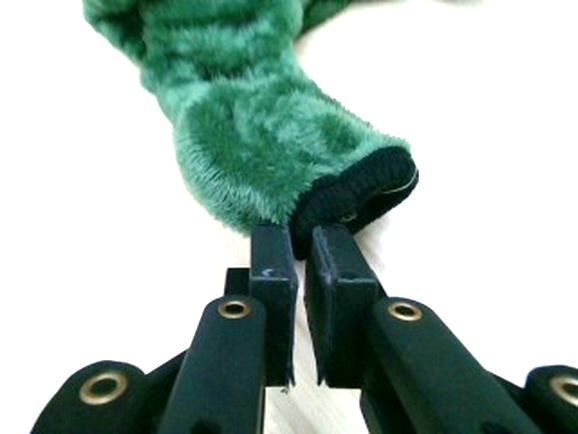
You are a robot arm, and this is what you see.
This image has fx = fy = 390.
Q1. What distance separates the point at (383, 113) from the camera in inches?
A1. The depth is 6.2 in.

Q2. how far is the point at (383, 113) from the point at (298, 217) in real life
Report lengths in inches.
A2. Just about 3.2 in.

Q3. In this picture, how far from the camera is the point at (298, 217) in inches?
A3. It's about 3.7 in away.

